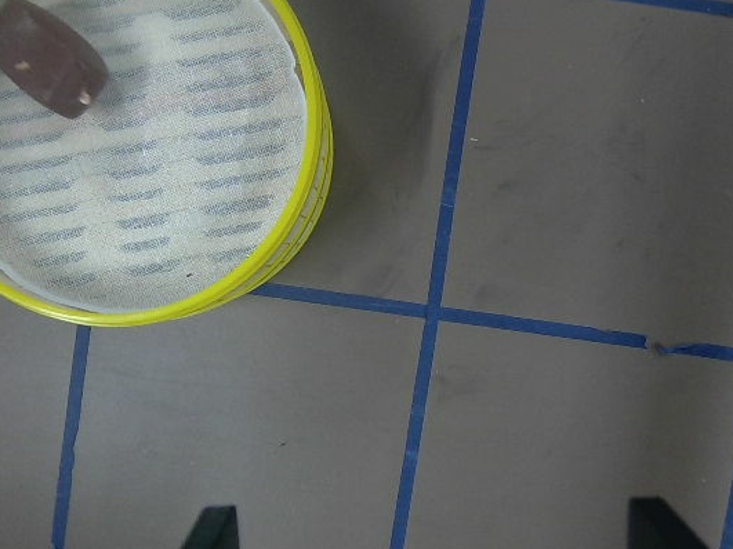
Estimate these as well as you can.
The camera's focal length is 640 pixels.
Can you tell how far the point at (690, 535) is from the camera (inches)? 4.8 in.
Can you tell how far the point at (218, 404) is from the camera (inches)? 18.0 in.
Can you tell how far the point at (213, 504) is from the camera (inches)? 18.1 in.
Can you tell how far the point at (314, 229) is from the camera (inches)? 17.7 in.
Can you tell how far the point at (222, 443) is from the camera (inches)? 18.0 in.
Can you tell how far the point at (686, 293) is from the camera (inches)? 17.4 in.
